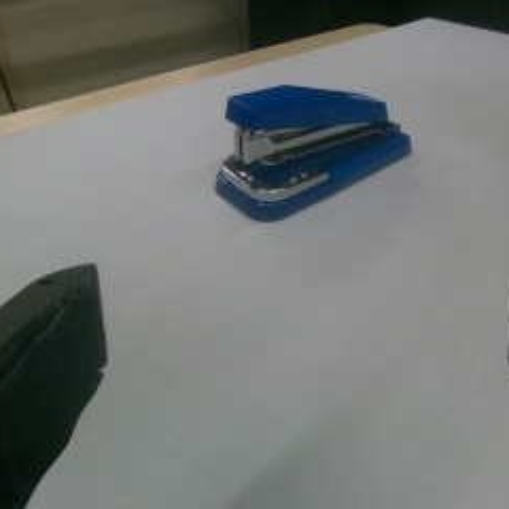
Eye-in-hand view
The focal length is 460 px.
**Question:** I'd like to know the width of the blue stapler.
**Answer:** 68 mm

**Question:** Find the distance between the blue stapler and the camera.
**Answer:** 275 mm

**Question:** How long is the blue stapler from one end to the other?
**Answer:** 108 mm

